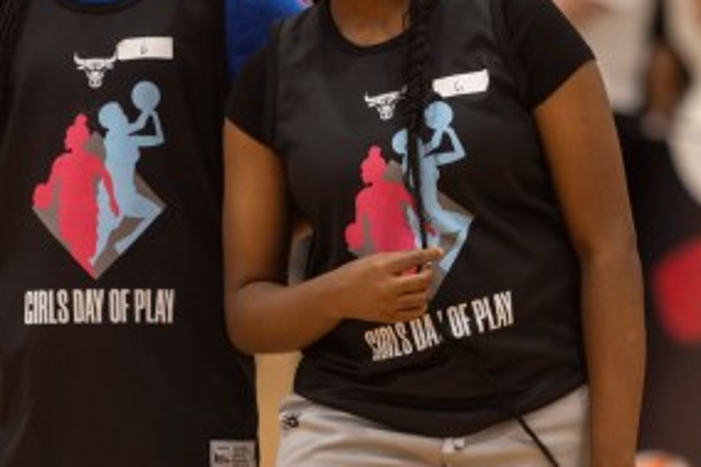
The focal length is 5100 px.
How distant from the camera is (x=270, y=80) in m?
7.06

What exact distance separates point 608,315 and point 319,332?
15.5 inches

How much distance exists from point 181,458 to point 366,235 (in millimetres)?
427

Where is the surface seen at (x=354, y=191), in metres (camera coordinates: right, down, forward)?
(0.01, -0.06, 6.92)

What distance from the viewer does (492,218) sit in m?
6.91

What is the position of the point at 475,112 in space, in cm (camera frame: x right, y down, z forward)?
(17, -16, 688)

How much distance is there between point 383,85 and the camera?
273 inches

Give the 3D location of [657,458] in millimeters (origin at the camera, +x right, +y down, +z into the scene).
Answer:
(906, 662, 15036)

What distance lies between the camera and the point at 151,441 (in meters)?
7.06

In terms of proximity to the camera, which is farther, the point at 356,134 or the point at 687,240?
the point at 687,240

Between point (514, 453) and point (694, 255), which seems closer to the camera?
point (514, 453)

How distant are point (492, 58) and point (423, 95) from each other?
133 mm

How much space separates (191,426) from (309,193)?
38 cm

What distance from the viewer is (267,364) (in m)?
14.9

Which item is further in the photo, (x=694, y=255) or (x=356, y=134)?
(x=694, y=255)

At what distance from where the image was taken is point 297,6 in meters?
7.43

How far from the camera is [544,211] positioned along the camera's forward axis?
699 centimetres

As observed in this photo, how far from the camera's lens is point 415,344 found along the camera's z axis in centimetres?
691

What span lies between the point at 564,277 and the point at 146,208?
1.95ft

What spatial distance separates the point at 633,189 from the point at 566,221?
9.39 metres

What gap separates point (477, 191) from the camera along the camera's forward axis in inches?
271
